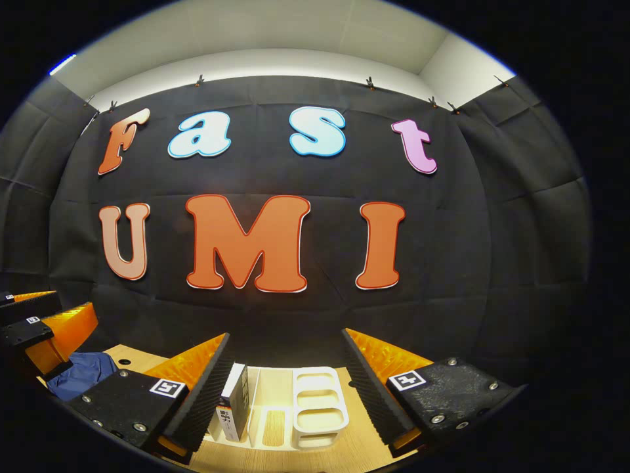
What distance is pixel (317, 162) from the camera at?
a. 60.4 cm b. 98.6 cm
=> a
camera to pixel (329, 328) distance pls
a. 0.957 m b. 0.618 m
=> b
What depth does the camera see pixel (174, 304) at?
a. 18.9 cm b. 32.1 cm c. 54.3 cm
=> c
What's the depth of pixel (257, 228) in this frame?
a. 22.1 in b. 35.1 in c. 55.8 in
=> a
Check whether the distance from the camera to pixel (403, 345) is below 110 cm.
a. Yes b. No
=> a
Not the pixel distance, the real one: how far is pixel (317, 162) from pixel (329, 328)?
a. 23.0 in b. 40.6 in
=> a
